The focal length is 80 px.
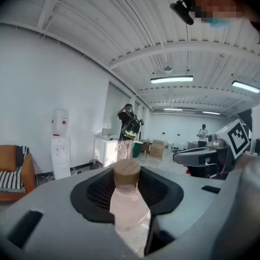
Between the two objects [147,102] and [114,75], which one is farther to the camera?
[147,102]

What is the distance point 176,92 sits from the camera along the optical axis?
2689 millimetres

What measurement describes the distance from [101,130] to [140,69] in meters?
2.170

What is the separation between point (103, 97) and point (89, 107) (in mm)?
541

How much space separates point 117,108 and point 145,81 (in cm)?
148.7

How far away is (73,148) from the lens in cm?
138.5

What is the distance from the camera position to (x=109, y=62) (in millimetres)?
1639

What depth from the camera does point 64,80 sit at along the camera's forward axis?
3.357ft

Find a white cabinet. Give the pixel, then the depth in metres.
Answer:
(107,151), 1.678 metres

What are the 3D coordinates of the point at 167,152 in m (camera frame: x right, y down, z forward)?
(2.195, 1.297, 4.207)

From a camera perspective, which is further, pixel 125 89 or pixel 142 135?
pixel 142 135

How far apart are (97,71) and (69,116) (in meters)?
1.375

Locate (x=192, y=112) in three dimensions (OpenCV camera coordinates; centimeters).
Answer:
(415.7, -116.1, 424.7)

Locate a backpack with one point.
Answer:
(129,129)

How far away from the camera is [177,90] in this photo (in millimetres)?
2572

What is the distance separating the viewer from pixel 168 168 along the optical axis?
2186mm

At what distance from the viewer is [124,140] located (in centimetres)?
180.6

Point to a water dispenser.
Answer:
(59, 144)

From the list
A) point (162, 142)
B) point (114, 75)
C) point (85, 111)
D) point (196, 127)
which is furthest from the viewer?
point (196, 127)

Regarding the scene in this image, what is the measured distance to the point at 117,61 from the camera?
1.509m
